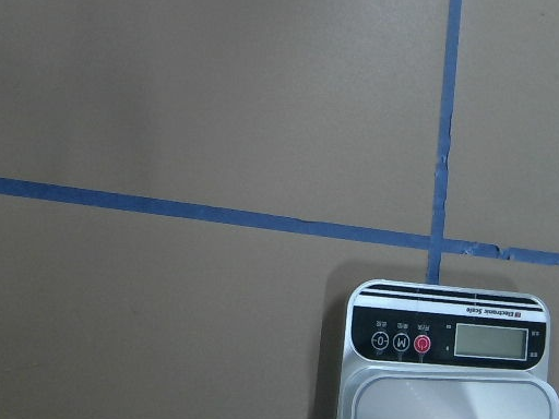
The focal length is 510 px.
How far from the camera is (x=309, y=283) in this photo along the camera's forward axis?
34.6 cm

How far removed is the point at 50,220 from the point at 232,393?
15.9 centimetres

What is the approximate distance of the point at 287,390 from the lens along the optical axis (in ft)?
1.116

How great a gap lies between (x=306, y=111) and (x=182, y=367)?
7.39 inches

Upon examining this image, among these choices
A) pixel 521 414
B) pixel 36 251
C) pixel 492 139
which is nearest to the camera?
pixel 36 251

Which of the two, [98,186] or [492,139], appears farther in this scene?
[492,139]

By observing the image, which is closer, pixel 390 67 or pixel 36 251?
pixel 36 251

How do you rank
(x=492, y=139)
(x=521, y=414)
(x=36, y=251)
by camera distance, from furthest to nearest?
(x=492, y=139)
(x=521, y=414)
(x=36, y=251)

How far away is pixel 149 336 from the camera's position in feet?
1.064

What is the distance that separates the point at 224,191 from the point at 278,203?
0.124ft

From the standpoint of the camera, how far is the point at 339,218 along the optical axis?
0.351m

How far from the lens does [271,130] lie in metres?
0.344

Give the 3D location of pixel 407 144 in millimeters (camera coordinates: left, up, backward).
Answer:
(-92, 47, -363)

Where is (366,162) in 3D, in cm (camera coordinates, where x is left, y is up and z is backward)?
(-6.1, 3.3, -35.6)

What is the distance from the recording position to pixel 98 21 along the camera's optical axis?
32.4cm

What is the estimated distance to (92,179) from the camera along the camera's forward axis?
0.321 metres

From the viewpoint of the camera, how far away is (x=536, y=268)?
0.379 metres

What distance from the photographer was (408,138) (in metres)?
0.363

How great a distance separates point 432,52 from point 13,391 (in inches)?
14.10

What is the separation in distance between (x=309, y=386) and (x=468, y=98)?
23.5 cm

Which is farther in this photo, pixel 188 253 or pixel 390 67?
pixel 390 67

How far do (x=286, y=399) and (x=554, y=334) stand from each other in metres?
0.205

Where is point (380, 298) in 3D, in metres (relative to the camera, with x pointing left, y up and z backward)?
(-0.066, -0.058, -0.333)
